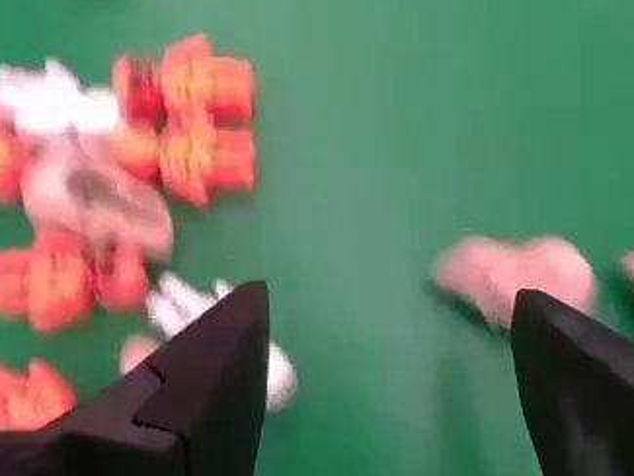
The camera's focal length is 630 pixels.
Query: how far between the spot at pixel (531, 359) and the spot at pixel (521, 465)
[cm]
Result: 6.3 centimetres
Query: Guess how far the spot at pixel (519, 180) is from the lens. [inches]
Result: 6.5 inches
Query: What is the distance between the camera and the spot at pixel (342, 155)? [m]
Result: 0.167 metres
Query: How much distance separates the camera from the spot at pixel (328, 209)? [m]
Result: 0.163 metres
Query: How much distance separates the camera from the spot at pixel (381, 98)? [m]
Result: 0.171 metres
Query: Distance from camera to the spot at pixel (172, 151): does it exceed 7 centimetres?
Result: yes
